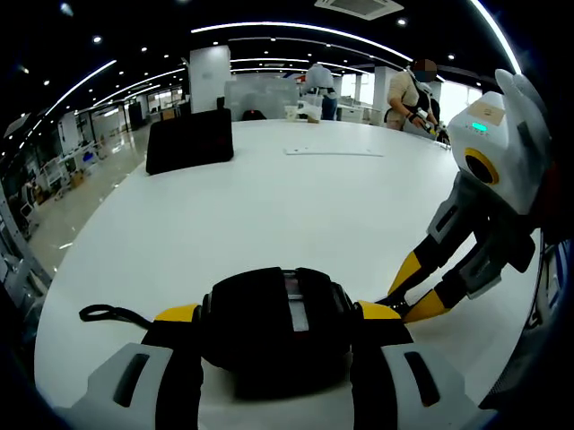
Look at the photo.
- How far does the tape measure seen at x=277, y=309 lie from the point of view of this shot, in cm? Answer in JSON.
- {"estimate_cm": 6.8}
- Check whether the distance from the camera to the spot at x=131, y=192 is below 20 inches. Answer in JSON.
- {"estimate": true}
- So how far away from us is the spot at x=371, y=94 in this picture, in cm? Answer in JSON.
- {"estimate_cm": 453.9}
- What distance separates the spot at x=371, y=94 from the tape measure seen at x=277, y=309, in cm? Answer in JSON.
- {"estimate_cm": 655.3}
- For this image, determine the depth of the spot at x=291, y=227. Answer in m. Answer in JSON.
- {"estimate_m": 0.240}
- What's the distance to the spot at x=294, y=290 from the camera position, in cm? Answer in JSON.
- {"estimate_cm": 7.4}
